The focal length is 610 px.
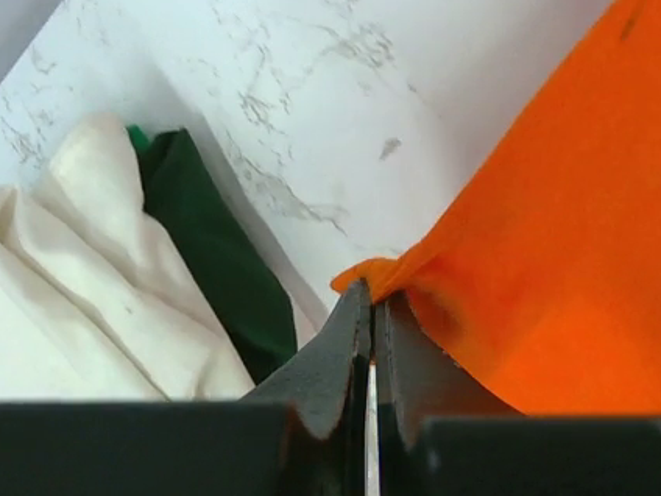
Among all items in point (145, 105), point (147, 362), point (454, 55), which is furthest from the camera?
point (145, 105)

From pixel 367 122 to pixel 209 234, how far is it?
88mm

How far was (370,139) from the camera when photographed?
0.27 metres

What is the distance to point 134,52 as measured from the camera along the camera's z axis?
0.32 m

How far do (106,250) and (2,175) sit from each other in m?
0.17

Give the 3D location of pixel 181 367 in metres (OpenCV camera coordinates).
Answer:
(-0.060, 0.048, 0.257)

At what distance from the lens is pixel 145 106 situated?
0.33 m

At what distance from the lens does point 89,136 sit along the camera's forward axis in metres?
0.28

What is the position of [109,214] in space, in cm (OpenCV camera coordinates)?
(-9.4, -1.5, 27.1)

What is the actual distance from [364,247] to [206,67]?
11.8 cm

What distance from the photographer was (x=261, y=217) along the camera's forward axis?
306mm

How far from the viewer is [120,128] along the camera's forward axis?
28.3 centimetres

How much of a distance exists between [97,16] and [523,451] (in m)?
0.35

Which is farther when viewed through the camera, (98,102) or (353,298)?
(98,102)

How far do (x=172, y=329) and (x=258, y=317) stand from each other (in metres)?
0.04

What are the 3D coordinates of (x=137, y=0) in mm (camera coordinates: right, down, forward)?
(-98, -126, 312)

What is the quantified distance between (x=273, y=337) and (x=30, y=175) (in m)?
0.21

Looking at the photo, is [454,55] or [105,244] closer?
[454,55]

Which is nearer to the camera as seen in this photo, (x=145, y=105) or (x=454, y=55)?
(x=454, y=55)

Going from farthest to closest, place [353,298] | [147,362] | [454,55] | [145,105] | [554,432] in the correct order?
[145,105] > [147,362] > [454,55] > [353,298] > [554,432]

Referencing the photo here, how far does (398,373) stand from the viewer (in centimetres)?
8.9

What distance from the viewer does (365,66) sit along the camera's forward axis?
0.852 ft

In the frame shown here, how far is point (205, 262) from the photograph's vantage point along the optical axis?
279 millimetres
